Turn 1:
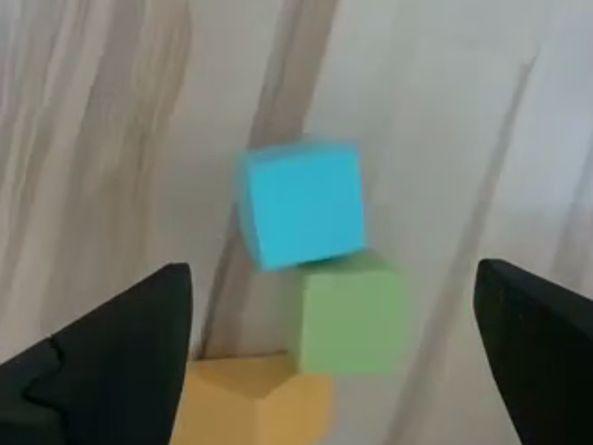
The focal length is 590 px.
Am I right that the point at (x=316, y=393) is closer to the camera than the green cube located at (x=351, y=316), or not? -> no
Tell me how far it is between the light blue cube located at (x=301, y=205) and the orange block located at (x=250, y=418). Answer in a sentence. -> They're about 6.3 cm apart.
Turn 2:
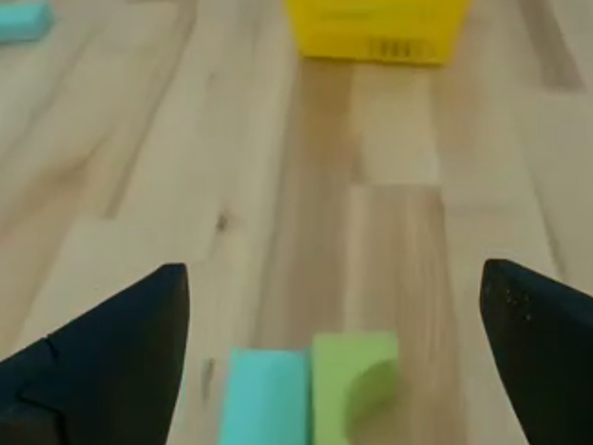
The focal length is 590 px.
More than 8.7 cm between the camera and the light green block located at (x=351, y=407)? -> yes
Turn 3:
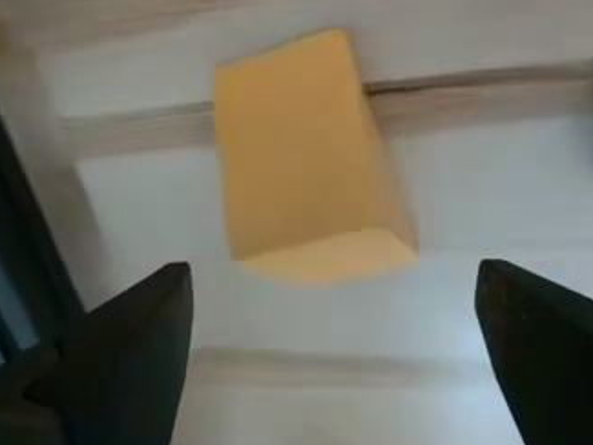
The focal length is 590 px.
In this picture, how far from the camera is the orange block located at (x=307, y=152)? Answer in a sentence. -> The orange block located at (x=307, y=152) sits about 11.2 cm away.
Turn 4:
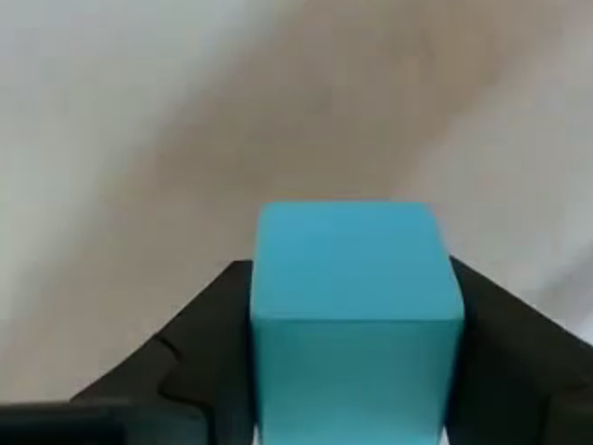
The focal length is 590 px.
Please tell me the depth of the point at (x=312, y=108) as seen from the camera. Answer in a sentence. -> It's roughly 11.9 cm from the lens.
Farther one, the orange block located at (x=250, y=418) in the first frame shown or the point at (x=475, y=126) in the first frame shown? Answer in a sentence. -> The point at (x=475, y=126) in the first frame shown sits farther back.
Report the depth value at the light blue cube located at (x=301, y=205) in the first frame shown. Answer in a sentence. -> It's roughly 15.5 cm from the lens.
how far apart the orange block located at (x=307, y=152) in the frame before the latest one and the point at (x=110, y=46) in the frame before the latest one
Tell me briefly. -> Looks like 5.1 cm.
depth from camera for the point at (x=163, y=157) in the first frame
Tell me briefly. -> Approximately 17.2 cm.
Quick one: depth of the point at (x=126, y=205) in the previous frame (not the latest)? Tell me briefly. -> Estimated at 14.8 cm.
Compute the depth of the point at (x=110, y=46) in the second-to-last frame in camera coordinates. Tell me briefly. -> About 12.5 cm.
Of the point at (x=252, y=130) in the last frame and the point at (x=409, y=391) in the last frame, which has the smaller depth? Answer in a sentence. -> The point at (x=409, y=391) in the last frame is nearer.
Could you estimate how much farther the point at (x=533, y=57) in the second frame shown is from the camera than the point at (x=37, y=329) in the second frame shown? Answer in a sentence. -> The point at (x=533, y=57) in the second frame shown is farther by 11.6 cm.
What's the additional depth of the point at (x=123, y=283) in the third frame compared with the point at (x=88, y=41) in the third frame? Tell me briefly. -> Around 3.8 cm, I think.
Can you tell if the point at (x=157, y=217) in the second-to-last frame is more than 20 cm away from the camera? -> no
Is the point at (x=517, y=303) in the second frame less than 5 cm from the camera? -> no
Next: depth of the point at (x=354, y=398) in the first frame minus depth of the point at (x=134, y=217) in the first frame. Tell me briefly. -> Just about 3.4 cm.
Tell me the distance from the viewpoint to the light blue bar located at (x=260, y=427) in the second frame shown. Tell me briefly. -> Around 19.5 cm.
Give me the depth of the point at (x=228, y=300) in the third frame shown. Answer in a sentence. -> Its depth is about 16.1 cm.
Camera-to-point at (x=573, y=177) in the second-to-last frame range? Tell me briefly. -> 12.7 cm or so.
